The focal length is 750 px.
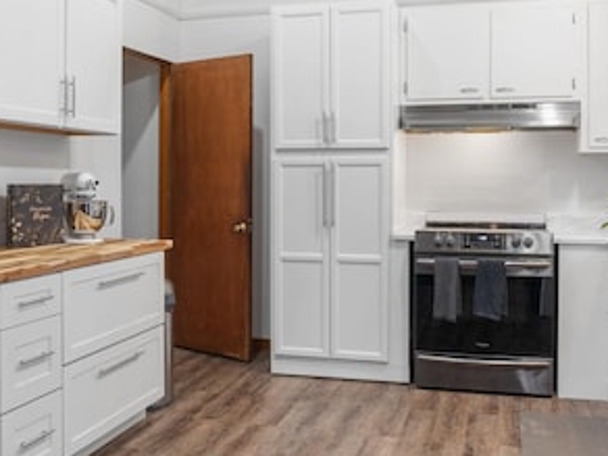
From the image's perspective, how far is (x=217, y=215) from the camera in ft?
17.1

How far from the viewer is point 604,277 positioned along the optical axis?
4.31 metres

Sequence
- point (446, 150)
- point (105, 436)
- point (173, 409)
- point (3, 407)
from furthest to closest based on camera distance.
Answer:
point (446, 150) → point (173, 409) → point (105, 436) → point (3, 407)

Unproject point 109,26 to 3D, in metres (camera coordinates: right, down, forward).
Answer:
(-1.03, -1.07, 3.92)

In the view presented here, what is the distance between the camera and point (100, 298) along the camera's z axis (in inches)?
130

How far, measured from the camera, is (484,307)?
14.4ft

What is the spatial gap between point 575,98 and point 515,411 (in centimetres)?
192

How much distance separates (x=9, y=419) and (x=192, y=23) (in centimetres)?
376

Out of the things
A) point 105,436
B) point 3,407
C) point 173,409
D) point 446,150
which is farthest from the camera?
point 446,150

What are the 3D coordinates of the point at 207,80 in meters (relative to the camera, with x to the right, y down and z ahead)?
(-0.68, -1.04, 5.22)

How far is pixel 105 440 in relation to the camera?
3457 mm

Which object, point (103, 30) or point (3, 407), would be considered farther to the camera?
point (103, 30)

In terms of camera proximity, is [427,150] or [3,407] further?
[427,150]

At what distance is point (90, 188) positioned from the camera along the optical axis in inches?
148

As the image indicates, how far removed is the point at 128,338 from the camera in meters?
3.54

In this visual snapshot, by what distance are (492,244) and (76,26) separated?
8.44ft

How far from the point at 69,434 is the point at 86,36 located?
191 centimetres

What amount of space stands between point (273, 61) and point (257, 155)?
3.29ft

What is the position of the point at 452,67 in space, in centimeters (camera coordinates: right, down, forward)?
(94, -102, 473)

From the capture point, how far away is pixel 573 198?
5018 millimetres

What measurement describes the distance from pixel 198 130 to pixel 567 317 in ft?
8.92

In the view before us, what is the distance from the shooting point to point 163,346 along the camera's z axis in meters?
3.95

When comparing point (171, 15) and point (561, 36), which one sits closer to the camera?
point (561, 36)
